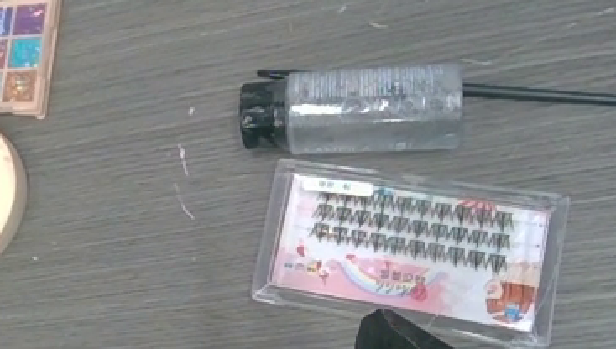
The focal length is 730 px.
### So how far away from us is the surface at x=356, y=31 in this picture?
357 millimeters

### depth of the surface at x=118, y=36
368 millimeters

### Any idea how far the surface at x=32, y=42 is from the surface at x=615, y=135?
276 millimeters

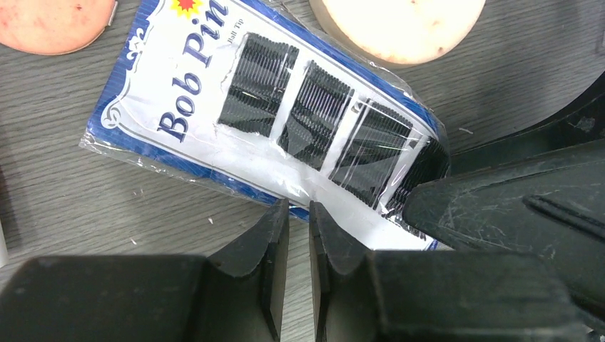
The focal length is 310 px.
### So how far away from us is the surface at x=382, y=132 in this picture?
143 millimeters

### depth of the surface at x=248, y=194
142 millimeters

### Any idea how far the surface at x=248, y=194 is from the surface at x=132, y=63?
71 millimeters

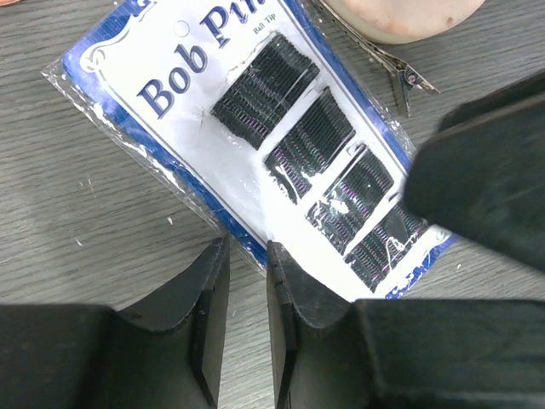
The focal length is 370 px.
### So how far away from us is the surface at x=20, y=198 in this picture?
125 millimeters

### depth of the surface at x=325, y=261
164 millimeters

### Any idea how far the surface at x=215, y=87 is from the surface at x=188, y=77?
10 millimeters

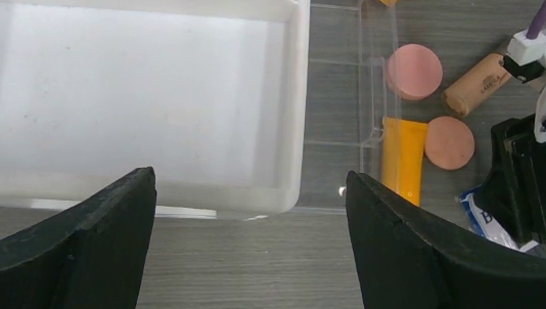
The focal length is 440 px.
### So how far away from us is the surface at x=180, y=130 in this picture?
209 millimeters

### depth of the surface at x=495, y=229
434 millimeters

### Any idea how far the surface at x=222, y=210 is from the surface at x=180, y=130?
53 millimeters

